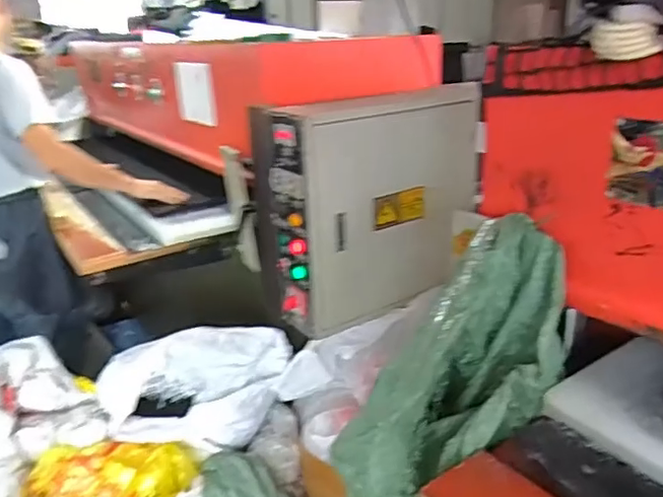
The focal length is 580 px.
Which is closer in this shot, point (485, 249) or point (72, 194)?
point (485, 249)

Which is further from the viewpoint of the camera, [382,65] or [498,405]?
[382,65]

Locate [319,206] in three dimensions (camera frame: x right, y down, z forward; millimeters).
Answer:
(-24, -86, 1195)

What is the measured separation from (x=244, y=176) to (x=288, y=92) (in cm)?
22.4

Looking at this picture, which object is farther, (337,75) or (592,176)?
(337,75)

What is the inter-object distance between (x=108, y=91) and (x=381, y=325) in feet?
5.441

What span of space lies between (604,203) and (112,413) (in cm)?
107.9

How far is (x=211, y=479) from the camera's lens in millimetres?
1246

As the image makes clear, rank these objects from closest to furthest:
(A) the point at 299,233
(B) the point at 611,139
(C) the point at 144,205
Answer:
(B) the point at 611,139
(A) the point at 299,233
(C) the point at 144,205

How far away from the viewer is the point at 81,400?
1406 mm

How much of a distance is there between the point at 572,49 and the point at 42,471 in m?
1.251

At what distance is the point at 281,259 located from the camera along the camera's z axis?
1306 mm

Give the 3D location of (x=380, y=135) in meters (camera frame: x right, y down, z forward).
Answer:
(0.102, -0.235, 1.207)

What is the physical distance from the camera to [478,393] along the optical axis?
0.833m

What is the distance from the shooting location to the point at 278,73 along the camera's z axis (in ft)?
4.386

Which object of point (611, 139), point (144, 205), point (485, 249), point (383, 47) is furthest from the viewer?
point (144, 205)

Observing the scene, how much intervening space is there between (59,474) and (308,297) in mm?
632

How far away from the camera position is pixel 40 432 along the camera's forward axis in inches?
50.03

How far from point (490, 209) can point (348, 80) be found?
2.061ft

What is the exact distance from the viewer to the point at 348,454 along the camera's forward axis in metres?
0.800

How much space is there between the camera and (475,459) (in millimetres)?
720

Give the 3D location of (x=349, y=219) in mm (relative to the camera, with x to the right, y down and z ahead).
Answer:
(40, -62, 1249)

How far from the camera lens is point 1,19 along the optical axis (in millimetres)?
1614
